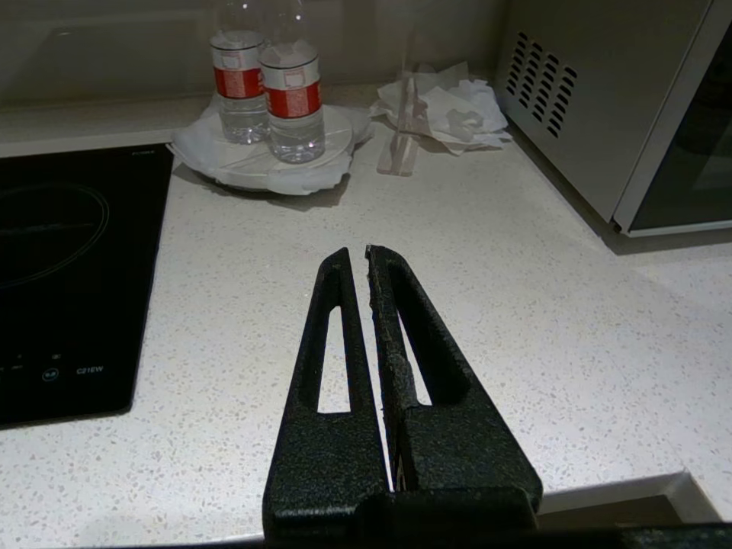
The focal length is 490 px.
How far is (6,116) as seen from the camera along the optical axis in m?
0.648

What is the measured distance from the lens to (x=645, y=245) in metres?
0.539

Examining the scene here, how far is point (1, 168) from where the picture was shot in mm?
600

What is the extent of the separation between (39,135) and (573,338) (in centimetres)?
71.9

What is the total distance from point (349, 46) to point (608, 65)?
347mm

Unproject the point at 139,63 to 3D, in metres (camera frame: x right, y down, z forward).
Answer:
(-0.310, -0.289, 0.650)

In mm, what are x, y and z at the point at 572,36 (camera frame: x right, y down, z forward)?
(219, -255, 546)

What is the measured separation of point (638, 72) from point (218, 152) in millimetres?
443

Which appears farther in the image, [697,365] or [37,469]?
[697,365]

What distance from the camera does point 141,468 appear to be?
1.093 ft

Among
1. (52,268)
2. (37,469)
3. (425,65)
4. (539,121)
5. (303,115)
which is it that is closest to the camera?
(37,469)

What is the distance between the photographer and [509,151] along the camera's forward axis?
0.675 metres

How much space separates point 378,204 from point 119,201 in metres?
0.304

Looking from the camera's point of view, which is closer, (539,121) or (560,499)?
(560,499)

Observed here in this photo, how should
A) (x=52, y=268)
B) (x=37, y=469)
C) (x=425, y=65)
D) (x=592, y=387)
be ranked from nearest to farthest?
(x=37, y=469), (x=592, y=387), (x=52, y=268), (x=425, y=65)

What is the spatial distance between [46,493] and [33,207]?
364mm

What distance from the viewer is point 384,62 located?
0.726 m

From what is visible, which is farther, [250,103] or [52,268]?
[250,103]

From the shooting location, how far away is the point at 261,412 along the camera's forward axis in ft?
1.214

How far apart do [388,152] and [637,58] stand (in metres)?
0.292

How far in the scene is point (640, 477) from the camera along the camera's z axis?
35.1cm

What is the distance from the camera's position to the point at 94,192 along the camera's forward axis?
567 millimetres

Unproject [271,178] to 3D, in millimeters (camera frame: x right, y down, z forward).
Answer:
(-108, -108, 550)
